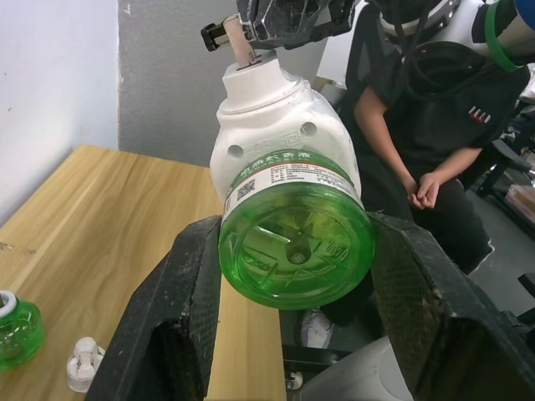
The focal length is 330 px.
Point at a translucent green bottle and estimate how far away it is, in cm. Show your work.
Position in the image: (296, 238)
Endpoints: (296, 150), (296, 308)
Span in the image = 308 - 150 = 158 px
True span ~ 4.7 cm
Distance = focal length * true span / span in the image = 330 * 4.7 / 158 = 9.8 cm
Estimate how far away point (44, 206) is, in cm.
36.8
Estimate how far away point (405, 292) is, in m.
0.07
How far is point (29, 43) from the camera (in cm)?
34.3
